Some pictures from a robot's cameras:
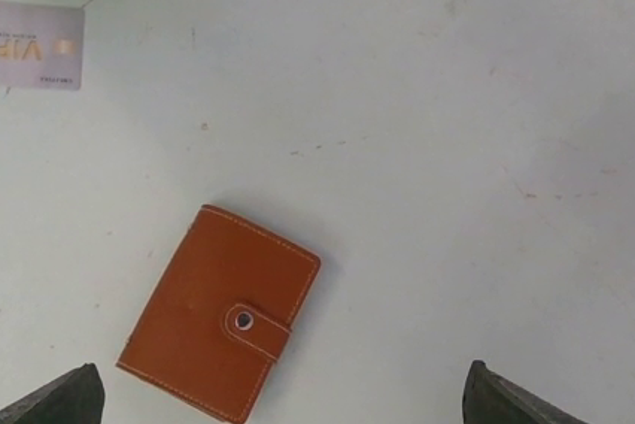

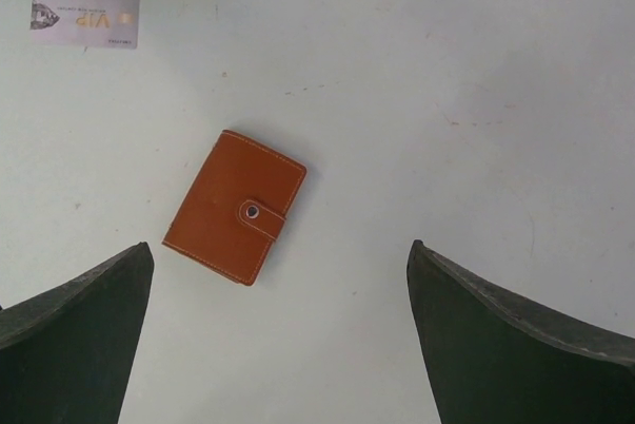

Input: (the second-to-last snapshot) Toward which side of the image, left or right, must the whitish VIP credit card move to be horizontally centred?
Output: right
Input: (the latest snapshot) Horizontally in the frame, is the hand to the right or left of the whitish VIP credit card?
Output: right
